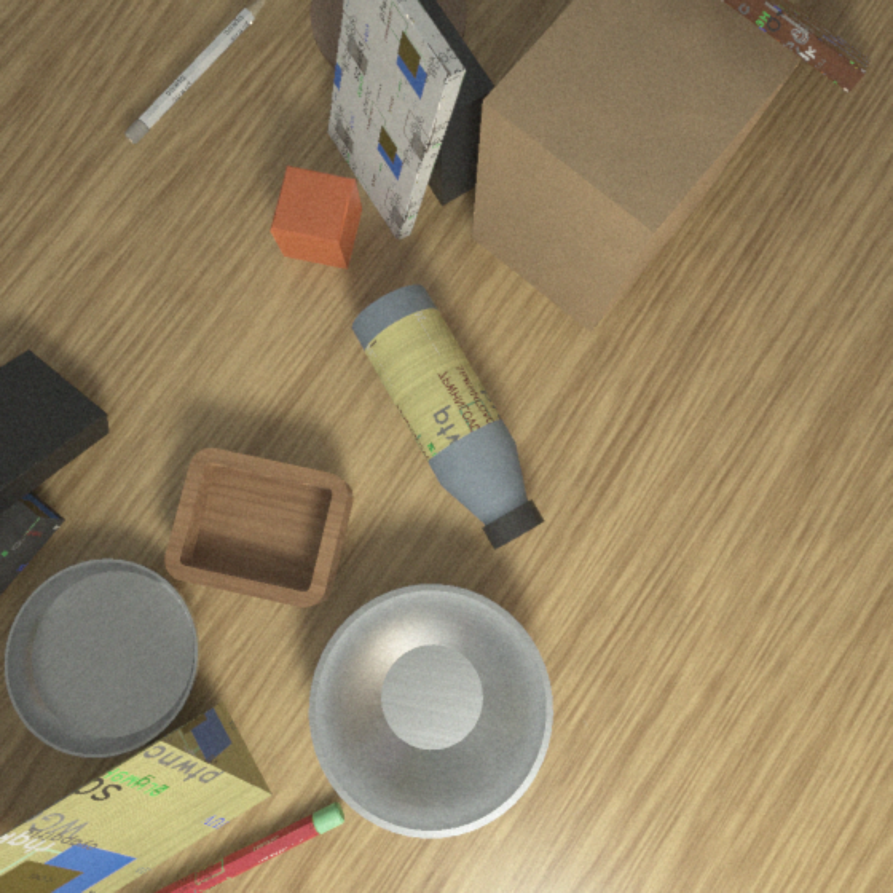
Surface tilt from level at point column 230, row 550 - 0 degrees
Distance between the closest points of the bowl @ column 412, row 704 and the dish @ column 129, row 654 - 63 millimetres
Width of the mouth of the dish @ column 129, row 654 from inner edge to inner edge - 95 millimetres
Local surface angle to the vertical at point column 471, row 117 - 0 degrees
